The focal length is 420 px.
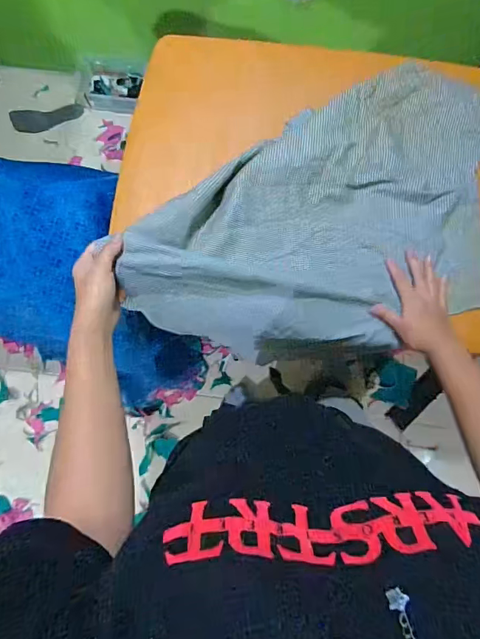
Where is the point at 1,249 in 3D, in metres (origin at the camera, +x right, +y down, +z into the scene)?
(-0.444, -0.137, 0.790)

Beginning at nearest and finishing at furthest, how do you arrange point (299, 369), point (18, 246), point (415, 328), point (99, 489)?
1. point (99, 489)
2. point (415, 328)
3. point (18, 246)
4. point (299, 369)

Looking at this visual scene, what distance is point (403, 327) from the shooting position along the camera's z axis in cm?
56.8

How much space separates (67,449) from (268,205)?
1.288ft

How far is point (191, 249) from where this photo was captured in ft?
1.851

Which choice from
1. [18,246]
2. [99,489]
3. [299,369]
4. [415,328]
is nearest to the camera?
[99,489]

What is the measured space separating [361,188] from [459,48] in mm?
881

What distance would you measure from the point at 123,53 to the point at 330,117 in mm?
1077

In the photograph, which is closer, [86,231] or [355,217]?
[355,217]

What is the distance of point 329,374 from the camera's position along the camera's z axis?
4.195ft

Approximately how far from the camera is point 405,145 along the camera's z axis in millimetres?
615

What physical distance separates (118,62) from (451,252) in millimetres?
1295

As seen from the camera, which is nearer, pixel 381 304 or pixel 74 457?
pixel 74 457

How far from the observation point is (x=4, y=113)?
4.569 ft

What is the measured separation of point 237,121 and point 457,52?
2.999 feet

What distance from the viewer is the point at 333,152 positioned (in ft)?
1.957

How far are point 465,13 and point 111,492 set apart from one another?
137.3cm

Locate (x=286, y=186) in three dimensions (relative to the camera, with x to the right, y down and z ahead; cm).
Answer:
(6.9, -20.0, 59.6)

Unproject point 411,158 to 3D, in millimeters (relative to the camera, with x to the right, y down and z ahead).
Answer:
(265, -251, 611)

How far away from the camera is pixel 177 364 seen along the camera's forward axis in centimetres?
128.9

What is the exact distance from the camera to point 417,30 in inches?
45.01

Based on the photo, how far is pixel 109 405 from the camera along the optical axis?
1.473 feet

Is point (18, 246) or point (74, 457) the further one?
point (18, 246)
